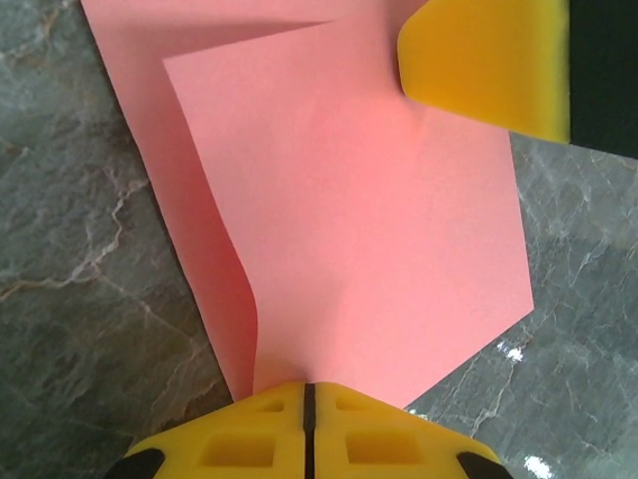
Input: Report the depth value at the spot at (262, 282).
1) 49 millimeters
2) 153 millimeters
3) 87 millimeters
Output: 3
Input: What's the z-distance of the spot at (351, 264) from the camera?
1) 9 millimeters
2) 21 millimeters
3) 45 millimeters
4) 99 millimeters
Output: 4
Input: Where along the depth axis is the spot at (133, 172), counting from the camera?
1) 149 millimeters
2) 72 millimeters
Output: 2
